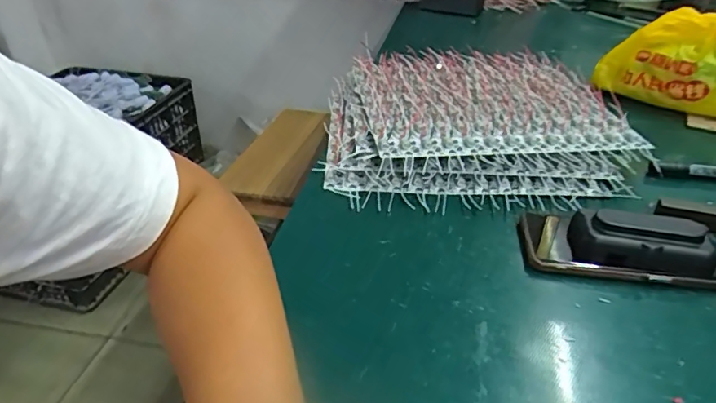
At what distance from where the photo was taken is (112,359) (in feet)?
4.006

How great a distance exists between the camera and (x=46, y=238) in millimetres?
249

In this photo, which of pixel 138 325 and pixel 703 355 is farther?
pixel 138 325

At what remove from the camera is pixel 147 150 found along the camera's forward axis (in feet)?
0.965

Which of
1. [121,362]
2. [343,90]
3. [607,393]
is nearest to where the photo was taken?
[607,393]

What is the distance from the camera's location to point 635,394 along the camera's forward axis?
0.322 metres

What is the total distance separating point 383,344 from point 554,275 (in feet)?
0.520

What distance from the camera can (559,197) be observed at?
1.641 feet

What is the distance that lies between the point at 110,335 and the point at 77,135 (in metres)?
1.163

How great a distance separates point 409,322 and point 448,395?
0.217 feet

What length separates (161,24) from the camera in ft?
5.114

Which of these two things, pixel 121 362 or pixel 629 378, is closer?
pixel 629 378

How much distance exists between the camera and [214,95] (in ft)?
5.223

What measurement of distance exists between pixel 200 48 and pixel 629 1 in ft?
3.854

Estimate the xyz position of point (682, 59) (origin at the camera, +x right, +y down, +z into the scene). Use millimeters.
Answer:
(402, -176, 625)

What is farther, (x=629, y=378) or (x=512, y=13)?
(x=512, y=13)

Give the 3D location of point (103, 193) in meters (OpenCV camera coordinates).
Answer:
(-0.133, -0.004, 0.263)

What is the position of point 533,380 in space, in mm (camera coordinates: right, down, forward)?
(114, 116, 328)

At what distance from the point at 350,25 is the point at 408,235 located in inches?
37.31

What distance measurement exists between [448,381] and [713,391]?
168 mm

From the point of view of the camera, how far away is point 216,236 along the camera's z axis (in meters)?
0.308

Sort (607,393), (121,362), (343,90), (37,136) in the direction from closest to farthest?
(37,136) < (607,393) < (343,90) < (121,362)

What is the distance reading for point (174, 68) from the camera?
5.244 ft
